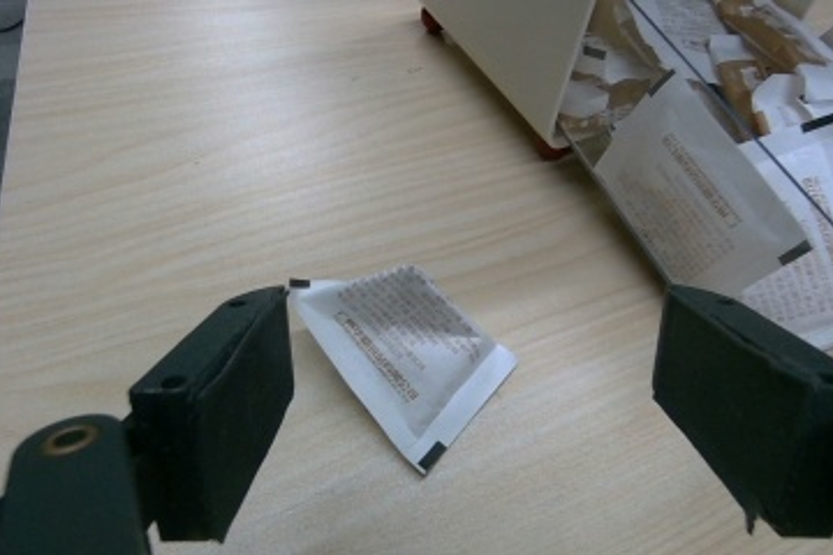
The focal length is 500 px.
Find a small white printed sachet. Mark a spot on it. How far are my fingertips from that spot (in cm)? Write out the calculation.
Where the fingertips would meet: pixel (478, 311), depth ≈ 11.4 cm
Small white printed sachet: pixel (413, 348), depth ≈ 15.6 cm
Forward = object depth - fingertip depth = 15.6 - 11.4 = 4.2 cm
Right of the fingertips ≈ -1.7 cm
Down from the fingertips ≈ 1.4 cm
Straight-line distance = √(forward² + right² + down²) = √(4.2² + (-1.7)² + 1.4²) = 4.7 cm
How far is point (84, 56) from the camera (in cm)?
25.8
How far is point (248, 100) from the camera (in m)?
0.245
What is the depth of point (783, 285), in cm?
15.4
